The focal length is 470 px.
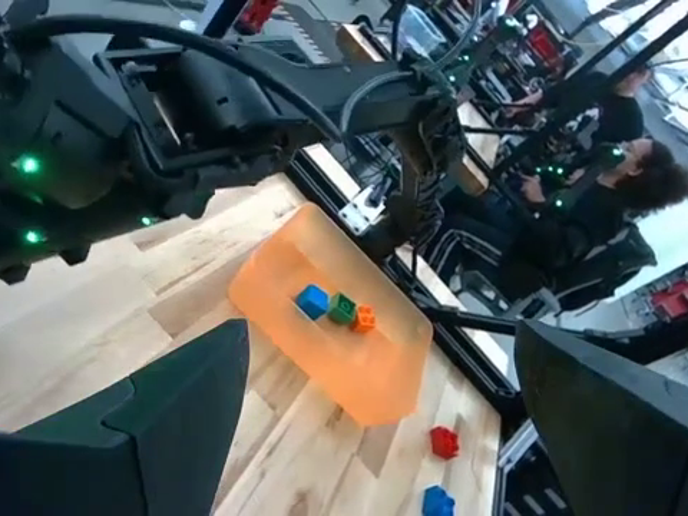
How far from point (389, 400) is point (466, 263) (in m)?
1.882

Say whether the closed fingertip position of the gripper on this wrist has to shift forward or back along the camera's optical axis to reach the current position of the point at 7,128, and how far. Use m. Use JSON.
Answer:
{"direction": "forward", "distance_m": 0.067}

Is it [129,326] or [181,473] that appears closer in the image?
[181,473]

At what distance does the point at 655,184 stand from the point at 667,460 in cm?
241.2

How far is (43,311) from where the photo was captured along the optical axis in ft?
1.241

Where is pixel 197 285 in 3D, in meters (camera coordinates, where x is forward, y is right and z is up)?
(0.505, -0.160, -0.031)

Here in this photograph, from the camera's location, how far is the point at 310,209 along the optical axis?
0.631 m

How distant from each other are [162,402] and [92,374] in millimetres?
367

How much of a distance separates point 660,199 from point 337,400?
2.120 m

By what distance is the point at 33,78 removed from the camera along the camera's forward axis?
6.99 inches

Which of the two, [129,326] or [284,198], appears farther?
[284,198]

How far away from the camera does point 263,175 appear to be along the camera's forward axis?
27.1 cm

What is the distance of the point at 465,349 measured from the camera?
0.823 m

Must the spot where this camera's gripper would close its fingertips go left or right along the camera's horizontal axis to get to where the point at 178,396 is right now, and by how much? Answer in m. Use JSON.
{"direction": "left", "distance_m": 0.035}

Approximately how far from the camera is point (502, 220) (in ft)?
7.146

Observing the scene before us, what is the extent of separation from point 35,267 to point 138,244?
10.4cm

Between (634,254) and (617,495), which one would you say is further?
(634,254)

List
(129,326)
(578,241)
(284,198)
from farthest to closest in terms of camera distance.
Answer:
(578,241) > (284,198) > (129,326)

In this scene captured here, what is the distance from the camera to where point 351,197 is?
87.0cm

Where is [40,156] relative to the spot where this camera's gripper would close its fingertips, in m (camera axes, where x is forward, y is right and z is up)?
(0.079, -0.134, 0.061)

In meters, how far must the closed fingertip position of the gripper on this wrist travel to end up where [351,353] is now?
0.520

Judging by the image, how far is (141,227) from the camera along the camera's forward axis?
0.267 m

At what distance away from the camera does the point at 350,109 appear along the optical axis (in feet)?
1.040

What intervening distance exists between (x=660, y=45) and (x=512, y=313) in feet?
4.127

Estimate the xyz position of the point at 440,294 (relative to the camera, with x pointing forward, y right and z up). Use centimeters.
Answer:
(89.1, 18.5, -7.0)

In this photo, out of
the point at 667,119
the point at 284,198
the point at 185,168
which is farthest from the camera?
the point at 667,119

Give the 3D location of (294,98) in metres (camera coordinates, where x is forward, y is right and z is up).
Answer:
(0.255, -0.027, 0.088)
